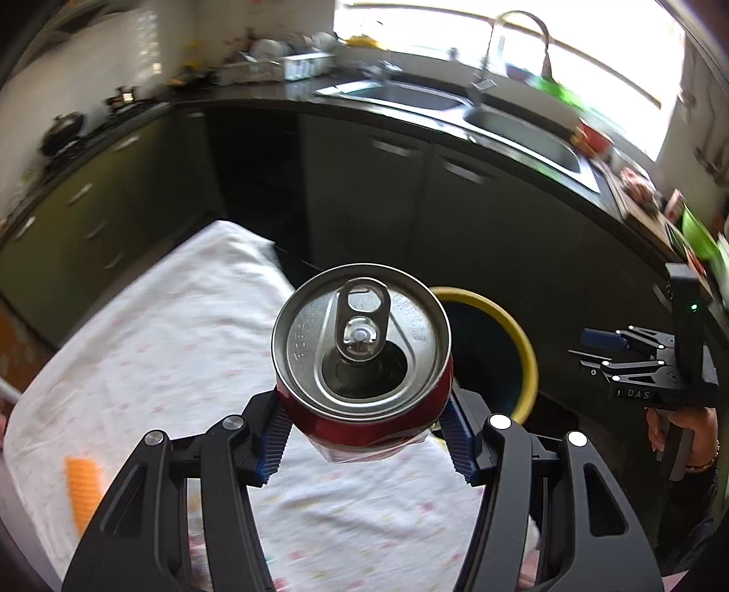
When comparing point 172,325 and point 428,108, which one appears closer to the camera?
point 172,325

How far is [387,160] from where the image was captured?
638 mm

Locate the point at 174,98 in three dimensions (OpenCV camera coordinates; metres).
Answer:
(-0.999, -1.079, 0.944)

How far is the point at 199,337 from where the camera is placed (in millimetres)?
286

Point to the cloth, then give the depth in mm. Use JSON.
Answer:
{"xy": [151, 364], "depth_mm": 258}

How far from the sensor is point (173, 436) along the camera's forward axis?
0.215m

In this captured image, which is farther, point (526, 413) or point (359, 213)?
point (359, 213)

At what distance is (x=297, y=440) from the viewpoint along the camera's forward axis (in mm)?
232

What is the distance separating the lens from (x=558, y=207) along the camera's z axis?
46.1 centimetres

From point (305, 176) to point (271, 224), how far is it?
0.400 metres

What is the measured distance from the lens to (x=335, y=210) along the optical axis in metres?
0.878

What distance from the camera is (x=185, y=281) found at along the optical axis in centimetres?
32.1

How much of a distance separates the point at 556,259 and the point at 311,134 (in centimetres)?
73.2

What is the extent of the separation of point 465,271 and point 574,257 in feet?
1.036

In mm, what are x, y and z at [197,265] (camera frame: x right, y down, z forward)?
(-222, -48, 332)

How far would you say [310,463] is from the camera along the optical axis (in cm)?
22.0

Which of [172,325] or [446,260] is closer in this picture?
[172,325]

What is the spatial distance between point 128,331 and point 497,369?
544mm
